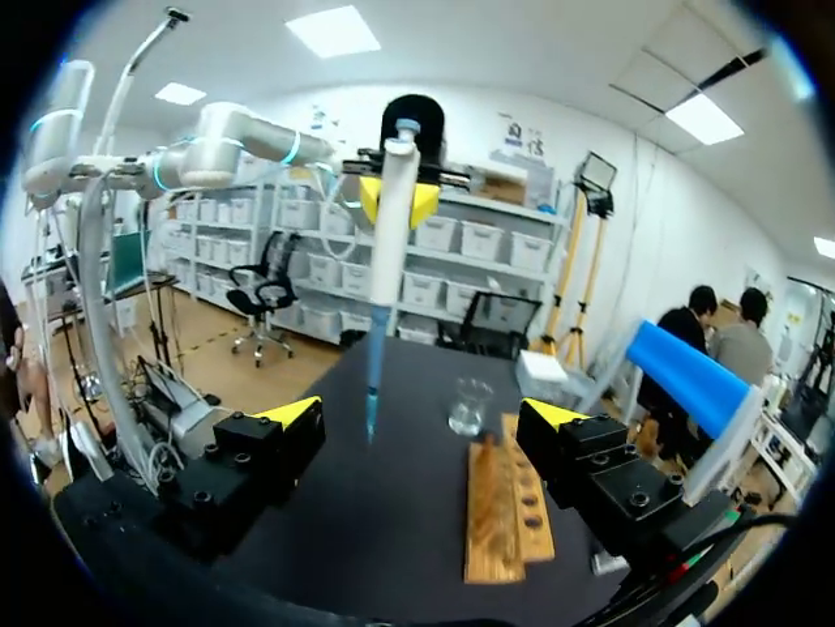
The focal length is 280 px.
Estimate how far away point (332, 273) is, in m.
2.043
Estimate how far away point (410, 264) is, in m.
2.281
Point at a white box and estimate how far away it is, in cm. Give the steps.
Position in the image: (483, 238)
Endpoints: (461, 237), (499, 244)
Size in pixels = √((499 − 461)² + (244 − 237)²) = 39 px
Actual size ≈ 26.1 cm
Distance = focal length × actual size ÷ size in pixels = 280 × 26.1 ÷ 39 = 187.4 cm
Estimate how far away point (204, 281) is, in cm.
243.2
